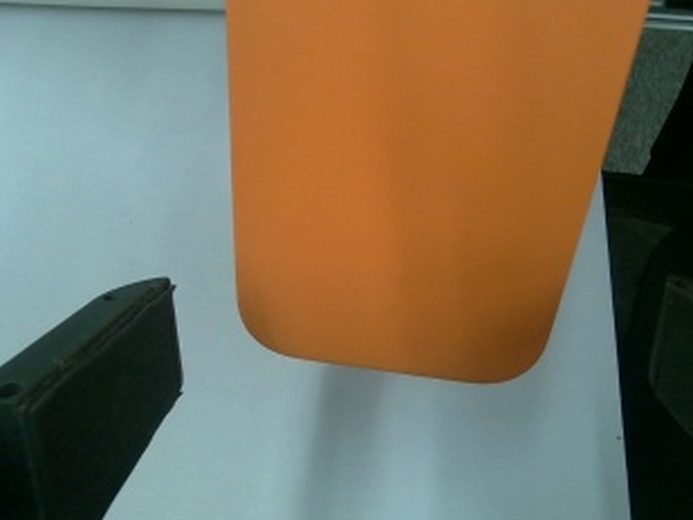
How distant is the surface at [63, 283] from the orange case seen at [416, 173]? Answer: 170 millimetres
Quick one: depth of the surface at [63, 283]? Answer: 201 millimetres
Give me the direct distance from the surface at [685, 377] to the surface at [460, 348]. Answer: 42 millimetres
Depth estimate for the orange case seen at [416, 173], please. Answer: 90 millimetres
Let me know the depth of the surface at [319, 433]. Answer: 172 millimetres
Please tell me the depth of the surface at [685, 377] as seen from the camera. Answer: 78 millimetres
